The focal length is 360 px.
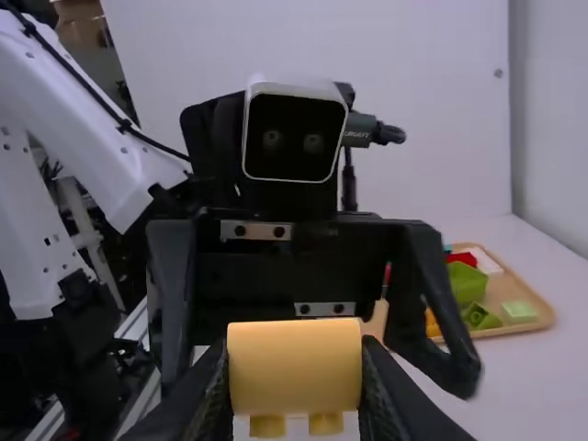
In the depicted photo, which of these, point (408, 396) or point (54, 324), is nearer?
point (408, 396)

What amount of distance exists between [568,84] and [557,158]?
132 mm

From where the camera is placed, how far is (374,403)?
7.5 cm

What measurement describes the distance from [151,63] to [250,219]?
0.739 metres

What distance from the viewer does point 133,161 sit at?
0.879ft

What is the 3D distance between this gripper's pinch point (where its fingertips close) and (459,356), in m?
0.070

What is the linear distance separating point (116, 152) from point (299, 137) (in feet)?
0.577

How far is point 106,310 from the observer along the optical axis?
1.277ft

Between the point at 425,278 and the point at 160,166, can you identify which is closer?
the point at 425,278

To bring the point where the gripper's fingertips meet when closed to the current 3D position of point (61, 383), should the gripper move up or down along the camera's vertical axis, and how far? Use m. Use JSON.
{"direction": "down", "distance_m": 0.128}

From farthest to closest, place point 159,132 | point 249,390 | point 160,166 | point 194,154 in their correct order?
point 159,132 > point 160,166 > point 194,154 > point 249,390

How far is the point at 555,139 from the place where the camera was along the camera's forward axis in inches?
26.09

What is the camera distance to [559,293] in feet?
1.721

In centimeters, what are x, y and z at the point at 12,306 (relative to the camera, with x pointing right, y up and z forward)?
(-26.7, -7.7, 33.7)

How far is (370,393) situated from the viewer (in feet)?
0.254

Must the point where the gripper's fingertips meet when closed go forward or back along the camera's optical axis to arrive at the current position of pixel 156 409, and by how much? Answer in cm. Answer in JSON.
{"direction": "back", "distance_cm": 3.5}

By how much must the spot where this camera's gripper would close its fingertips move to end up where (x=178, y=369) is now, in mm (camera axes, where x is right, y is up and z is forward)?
(-35, -8, 11)

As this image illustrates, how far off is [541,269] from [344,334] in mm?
646

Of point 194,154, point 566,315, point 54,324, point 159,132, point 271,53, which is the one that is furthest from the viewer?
point 159,132

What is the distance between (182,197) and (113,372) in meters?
0.261

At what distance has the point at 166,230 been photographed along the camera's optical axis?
5.95 inches

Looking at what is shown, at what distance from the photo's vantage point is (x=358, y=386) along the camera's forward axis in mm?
84

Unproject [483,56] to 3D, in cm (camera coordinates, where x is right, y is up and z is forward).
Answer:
(38.6, 34.4, 73.0)

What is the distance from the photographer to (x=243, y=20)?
0.726 meters

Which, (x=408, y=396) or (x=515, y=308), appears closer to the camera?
(x=408, y=396)

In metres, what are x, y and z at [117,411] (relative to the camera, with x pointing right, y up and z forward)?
(-0.206, -0.215, 0.412)

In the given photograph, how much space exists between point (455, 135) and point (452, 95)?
0.279ft
